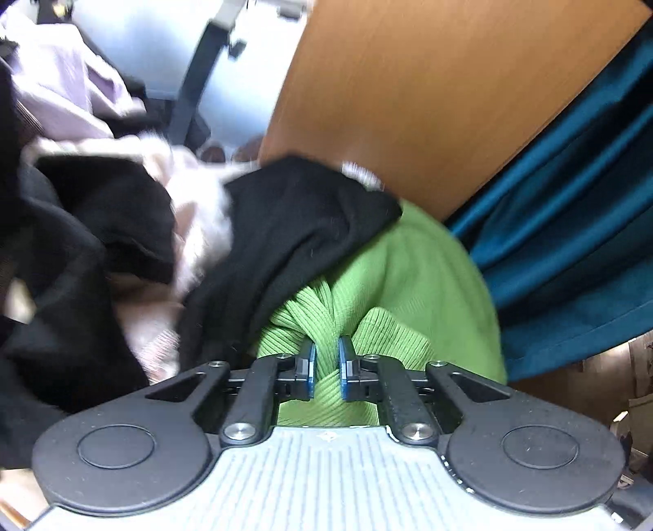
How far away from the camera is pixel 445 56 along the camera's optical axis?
253 millimetres

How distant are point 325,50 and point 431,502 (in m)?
0.36

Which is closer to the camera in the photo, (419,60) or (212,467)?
(212,467)

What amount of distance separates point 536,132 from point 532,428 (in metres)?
0.39

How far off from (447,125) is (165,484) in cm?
40.0

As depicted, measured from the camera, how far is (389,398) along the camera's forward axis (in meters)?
0.07

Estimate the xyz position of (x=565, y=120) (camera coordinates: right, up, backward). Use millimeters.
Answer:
(299, 184, -257)

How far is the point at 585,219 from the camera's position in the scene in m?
0.28

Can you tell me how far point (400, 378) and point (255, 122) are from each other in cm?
93.7

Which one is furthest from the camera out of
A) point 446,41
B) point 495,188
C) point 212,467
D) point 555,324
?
point 495,188

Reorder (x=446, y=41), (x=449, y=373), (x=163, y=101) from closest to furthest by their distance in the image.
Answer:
(x=449, y=373), (x=446, y=41), (x=163, y=101)

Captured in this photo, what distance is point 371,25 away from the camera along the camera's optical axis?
239 mm

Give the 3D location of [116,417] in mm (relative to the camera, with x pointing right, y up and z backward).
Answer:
(-51, -36, -53)

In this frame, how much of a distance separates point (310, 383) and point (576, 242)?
383 mm

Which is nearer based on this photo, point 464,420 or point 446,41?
point 464,420

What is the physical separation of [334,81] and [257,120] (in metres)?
0.63

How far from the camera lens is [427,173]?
1.289 feet

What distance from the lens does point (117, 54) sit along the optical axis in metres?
0.65

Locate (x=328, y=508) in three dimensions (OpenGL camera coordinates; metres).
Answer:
(0.000, -0.040, -0.038)

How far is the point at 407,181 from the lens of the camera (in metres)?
0.41

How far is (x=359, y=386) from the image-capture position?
0.10 m

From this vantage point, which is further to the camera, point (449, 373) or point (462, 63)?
point (462, 63)

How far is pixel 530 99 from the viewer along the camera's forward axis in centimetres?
26.3
